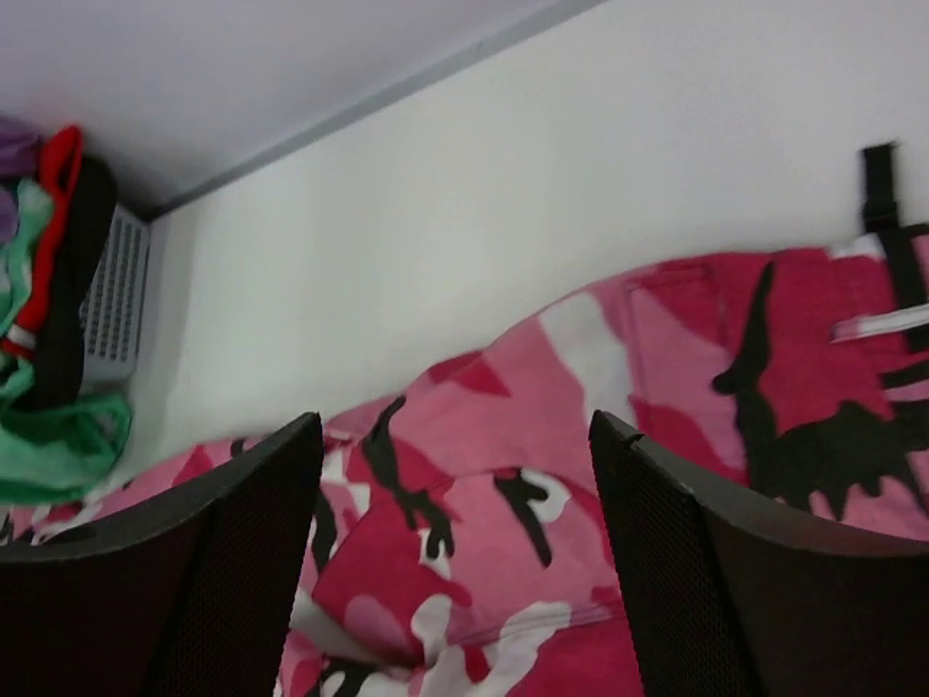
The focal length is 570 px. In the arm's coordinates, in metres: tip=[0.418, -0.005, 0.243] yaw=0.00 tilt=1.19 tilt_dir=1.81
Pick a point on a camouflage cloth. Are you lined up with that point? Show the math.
Camouflage cloth: at (566, 436)
Where the gripper would land, going straight down: (651, 468)
Error right in the image ~ -0.043 m
Error up in the image ~ 0.019 m
Image right, in the arm's axes = (cos(yaw), sin(yaw)) = (cos(0.00), sin(0.00)) = (1.000, 0.000)
Image up, in the arm's axes = (-sin(yaw), cos(yaw)) = (0.000, 1.000)
Move = error right * image right + error up * image up = -0.043 * (1.000, 0.000) + 0.019 * (0.000, 1.000) = (-0.043, 0.019) m
Target = tip + move = (0.418, -0.005) + (-0.043, 0.019) = (0.375, 0.014) m
Length of the move = sqrt((-0.043)**2 + 0.019**2) = 0.047 m
Lined up (within 0.02 m)? 0.047 >= 0.02, so no
